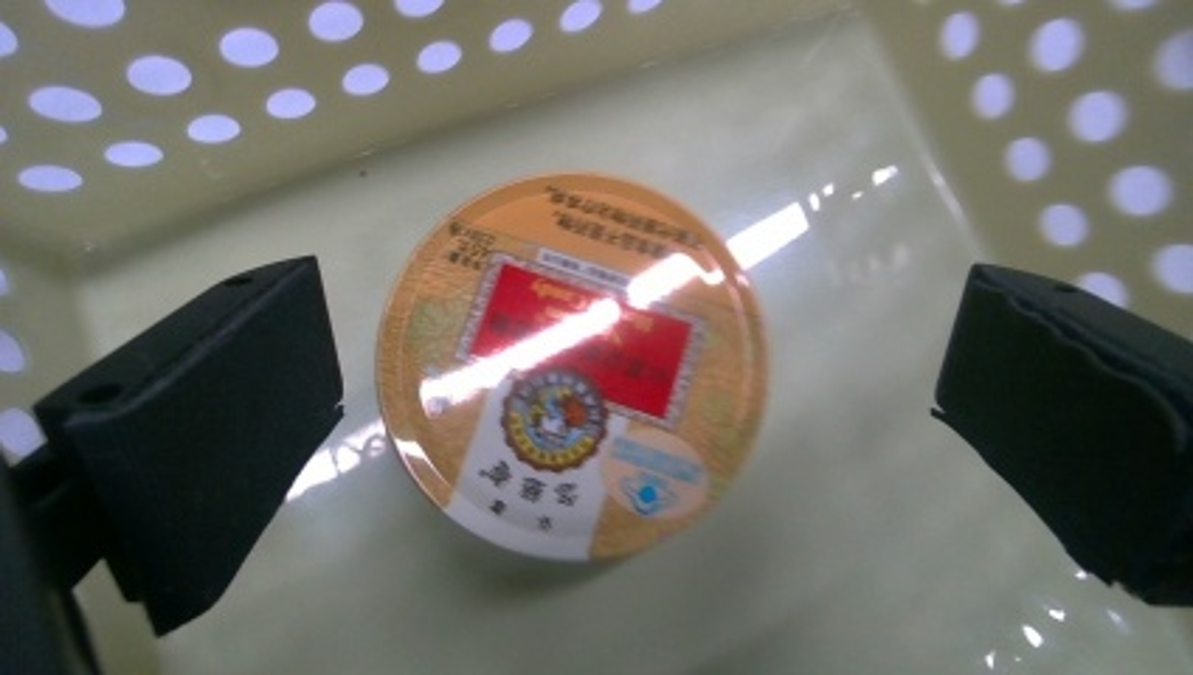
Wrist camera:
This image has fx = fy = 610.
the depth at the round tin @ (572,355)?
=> 107 mm.
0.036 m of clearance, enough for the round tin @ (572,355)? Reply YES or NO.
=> NO.
